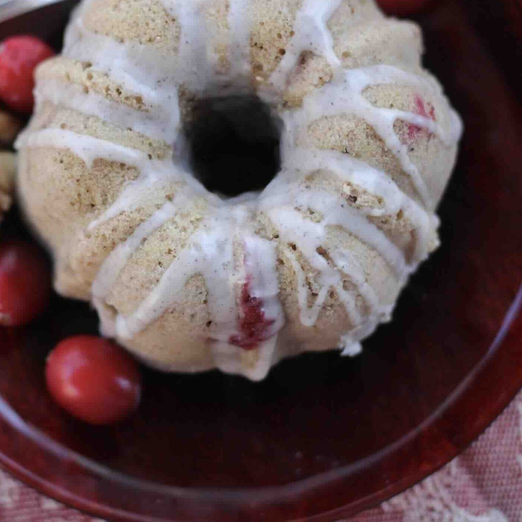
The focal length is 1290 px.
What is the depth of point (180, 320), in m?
0.245
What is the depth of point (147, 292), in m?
0.244
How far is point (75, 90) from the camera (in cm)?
24.9
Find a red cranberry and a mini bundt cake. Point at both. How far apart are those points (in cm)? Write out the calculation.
Red cranberry: at (93, 380), depth ≈ 26.1 cm
Mini bundt cake: at (261, 237), depth ≈ 23.9 cm
Offset across the image ≈ 4.3 cm
Depth offset = 26.1 - 23.9 = 2.2 cm
Distance = √(offset across the image² + depth offset²) = √(4.3² + 2.2²) = 4.8 cm
